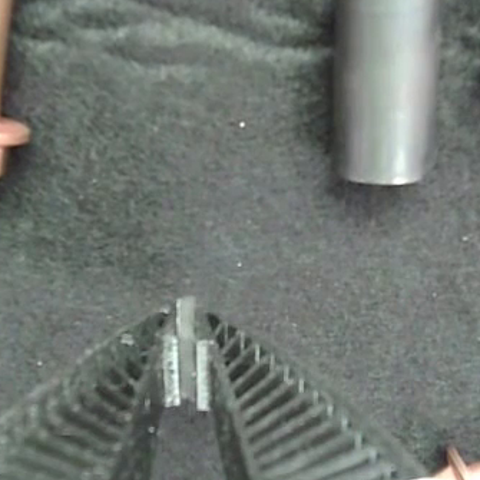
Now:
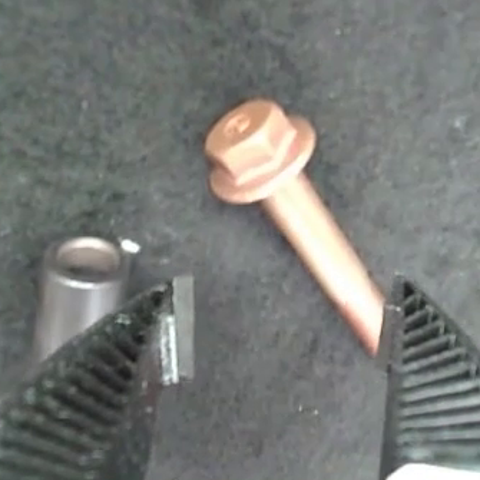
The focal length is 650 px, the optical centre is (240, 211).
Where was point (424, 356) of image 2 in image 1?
on the gripper
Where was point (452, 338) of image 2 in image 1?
on the gripper
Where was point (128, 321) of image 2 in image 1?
on the gripper
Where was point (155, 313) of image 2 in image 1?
on the gripper
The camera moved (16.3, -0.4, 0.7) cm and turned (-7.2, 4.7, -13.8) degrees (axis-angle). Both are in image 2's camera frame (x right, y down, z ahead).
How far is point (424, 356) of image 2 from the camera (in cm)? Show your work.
Match in image 1: it moves with the camera, so can't triangulate
Depth ≈ 10.6 cm
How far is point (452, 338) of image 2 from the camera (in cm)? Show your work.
Match in image 1: it moves with the camera, so can't triangulate
Depth ≈ 10.9 cm
